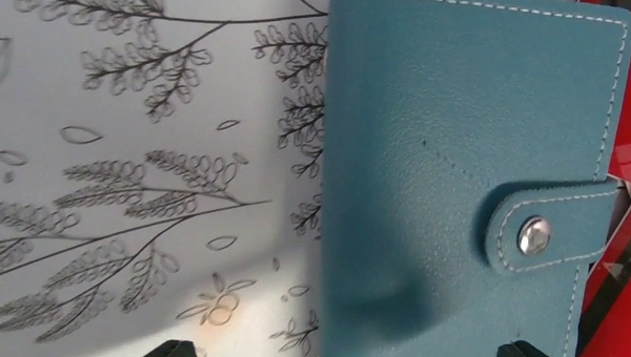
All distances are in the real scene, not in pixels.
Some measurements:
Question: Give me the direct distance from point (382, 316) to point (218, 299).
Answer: 40 millimeters

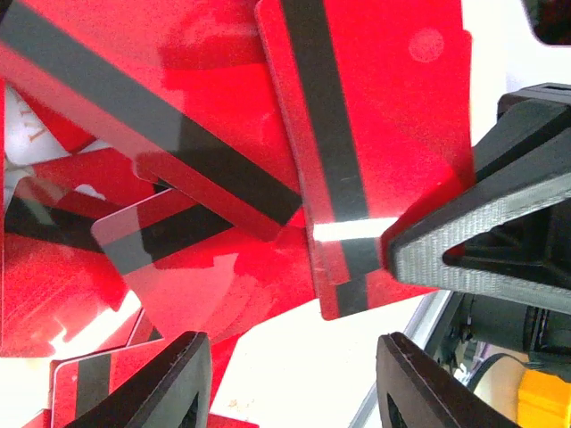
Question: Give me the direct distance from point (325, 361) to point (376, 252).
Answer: 147 millimeters

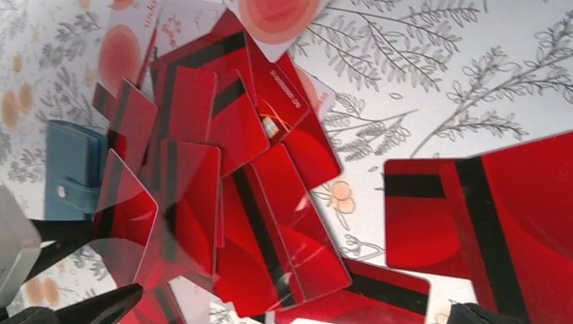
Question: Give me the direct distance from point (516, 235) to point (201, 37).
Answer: 204 millimeters

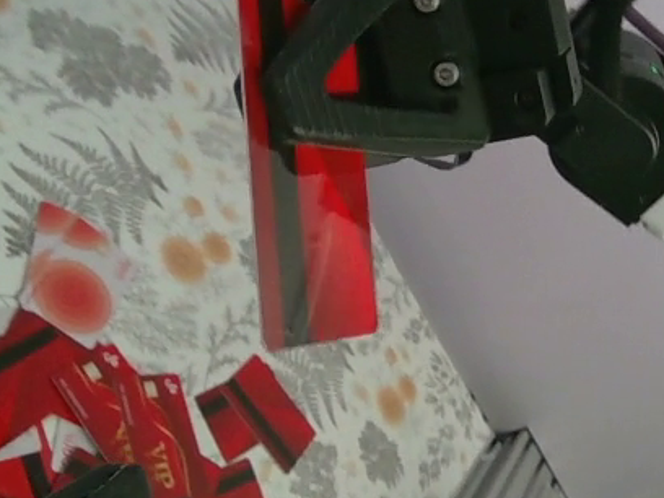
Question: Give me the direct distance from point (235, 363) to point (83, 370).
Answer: 129 millimeters

